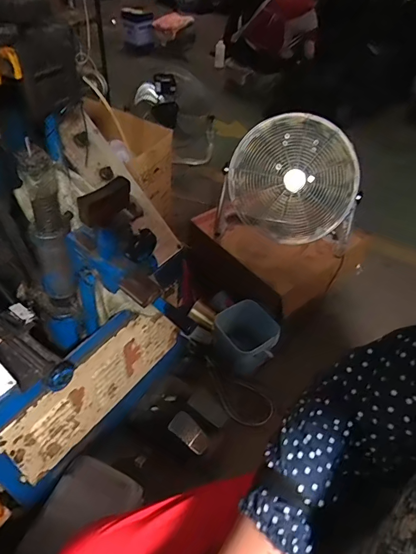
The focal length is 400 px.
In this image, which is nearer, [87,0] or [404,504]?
[404,504]

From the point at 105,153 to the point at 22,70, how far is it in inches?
14.86

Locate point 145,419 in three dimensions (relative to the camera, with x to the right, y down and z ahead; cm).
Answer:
(-21.3, 48.3, 134.1)

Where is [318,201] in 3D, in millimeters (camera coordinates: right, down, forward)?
(438, -300, 1576)

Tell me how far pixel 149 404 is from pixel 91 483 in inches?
15.04

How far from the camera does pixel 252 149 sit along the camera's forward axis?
147.9 centimetres

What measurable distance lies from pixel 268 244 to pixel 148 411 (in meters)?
0.861

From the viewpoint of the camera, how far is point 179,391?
4.656 feet

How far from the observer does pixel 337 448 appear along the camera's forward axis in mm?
369

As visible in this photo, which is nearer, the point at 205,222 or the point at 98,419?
the point at 98,419

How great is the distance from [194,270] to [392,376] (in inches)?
54.84

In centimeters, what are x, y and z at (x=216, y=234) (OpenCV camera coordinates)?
(3.7, -19.4, 181.5)

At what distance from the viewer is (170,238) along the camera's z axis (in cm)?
110.3

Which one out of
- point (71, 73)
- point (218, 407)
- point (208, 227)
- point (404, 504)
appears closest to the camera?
point (404, 504)

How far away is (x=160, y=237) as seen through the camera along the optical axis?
3.604 ft

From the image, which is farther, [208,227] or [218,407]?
[208,227]

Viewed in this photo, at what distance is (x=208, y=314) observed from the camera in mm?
1687

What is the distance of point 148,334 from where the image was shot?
1.127 meters

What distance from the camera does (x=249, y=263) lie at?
179.6 centimetres

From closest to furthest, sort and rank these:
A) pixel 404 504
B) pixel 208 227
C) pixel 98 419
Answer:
pixel 404 504
pixel 98 419
pixel 208 227

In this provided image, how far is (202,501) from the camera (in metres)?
0.523

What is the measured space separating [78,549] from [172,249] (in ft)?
2.464

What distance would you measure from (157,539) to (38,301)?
64.2 cm
